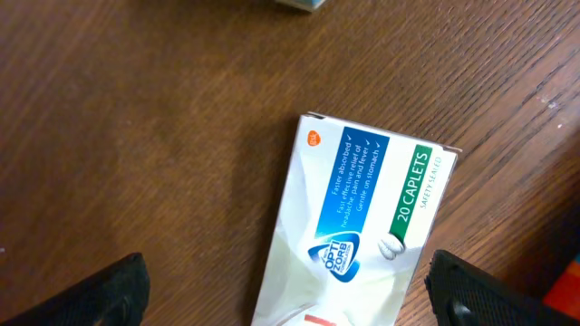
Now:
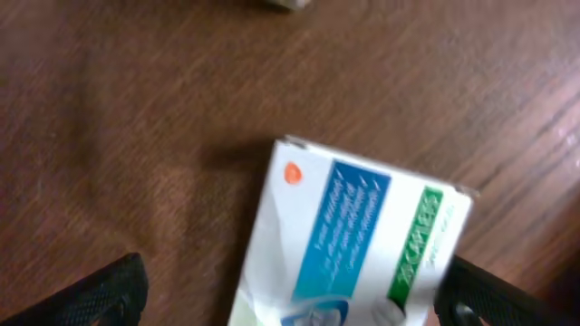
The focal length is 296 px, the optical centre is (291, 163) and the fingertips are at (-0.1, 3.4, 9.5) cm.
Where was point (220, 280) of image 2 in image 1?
[260, 232]
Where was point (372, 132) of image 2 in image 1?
[379, 107]
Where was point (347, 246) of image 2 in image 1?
[357, 191]
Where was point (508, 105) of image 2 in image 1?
[496, 80]
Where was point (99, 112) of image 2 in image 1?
[163, 103]
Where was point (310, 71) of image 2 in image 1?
[326, 61]
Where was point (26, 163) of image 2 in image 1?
[111, 144]
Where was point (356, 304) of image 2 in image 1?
[365, 238]
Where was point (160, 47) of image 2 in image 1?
[208, 48]
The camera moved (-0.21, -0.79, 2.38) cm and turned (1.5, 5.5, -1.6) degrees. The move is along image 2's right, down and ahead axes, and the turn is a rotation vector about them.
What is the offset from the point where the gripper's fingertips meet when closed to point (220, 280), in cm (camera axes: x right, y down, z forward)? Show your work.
Match in image 1: (260, 232)
Lens distortion: small
Without the rotation = (260, 232) rotated by (-1.5, -5.5, 1.6) degrees = (229, 240)
Parallax in y = 240 - 280 = -40 px
Pixels from centre = 240 - 163 = 77 px
Depth = (focal length * move down - pixels from centre * move ahead) / parallax = (296 * (-0.79) - 77 * 2.38) / (-40) = (-233.84 - 183.26) / (-40) = -417.1 / (-40) = 10.4 cm
Right of the camera = (x - centre x) * depth / focal length = (220 - 291) * 10.4 / 296 = -2.5 cm
Down from the camera = (y - centre y) * depth / focal length = (280 - 163) * 10.4 / 296 = 4.1 cm
Offset = (right, down, depth) - fingertips = (-2.5, 4.1, 10.4) - (-0.1, 3.4, 9.5) = (-2.4, 0.7, 0.9) cm
Between the fingers? maybe
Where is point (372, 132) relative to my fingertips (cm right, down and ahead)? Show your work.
Match in image 1: (379, 107)
Lens distortion: small
Without the rotation = (379, 107) rotated by (-1.5, -5.5, 1.6) degrees = (350, 118)
Parallax in x = 350 - 372 = -22 px
Pixels from centre = 350 - 291 = 59 px
Depth = (focal length * move right - pixels from centre * move ahead) / parallax = (296 * (-0.21) - 59 * 2.38) / (-22) = (-62.16 - 140.42) / (-22) = -202.58 / (-22) = 9.2 cm
Right of the camera = (x - centre x) * depth / focal length = (372 - 291) * 9.2 / 296 = 2.5 cm
Down from the camera = (y - centre y) * depth / focal length = (132 - 163) * 9.2 / 296 = -1.0 cm
Offset = (right, down, depth) - fingertips = (2.5, -1.0, 9.2) - (-0.1, 3.4, 9.5) = (2.6, -4.4, -0.3) cm
Between the fingers? no
